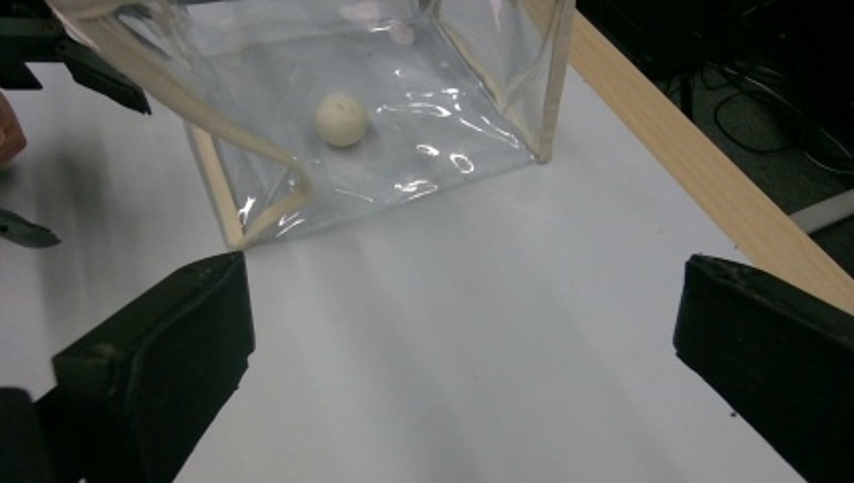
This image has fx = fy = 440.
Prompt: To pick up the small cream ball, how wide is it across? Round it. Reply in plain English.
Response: 4 centimetres or so.

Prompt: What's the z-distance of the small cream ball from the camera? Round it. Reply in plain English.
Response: Roughly 32 centimetres from the viewpoint.

